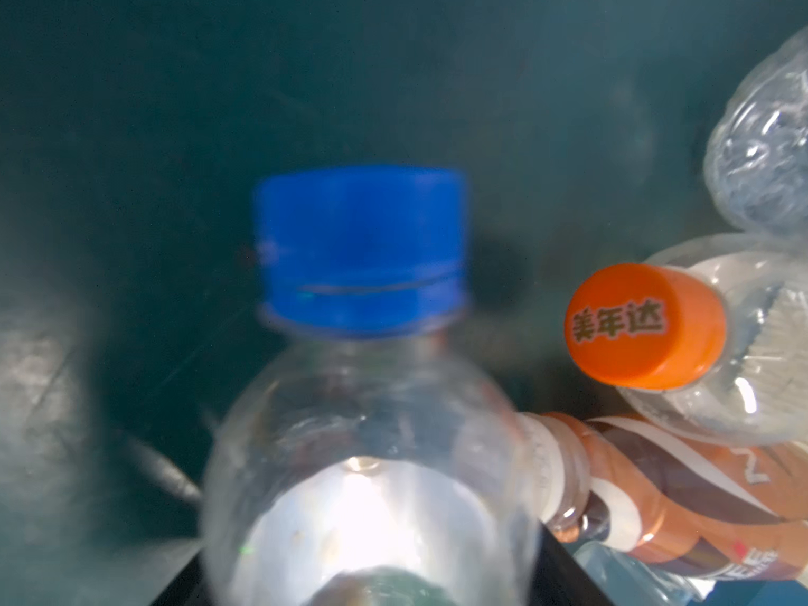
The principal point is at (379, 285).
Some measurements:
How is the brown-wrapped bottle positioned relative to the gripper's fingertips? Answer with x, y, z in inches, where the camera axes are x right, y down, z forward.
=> (4.3, 0.3, 0.7)
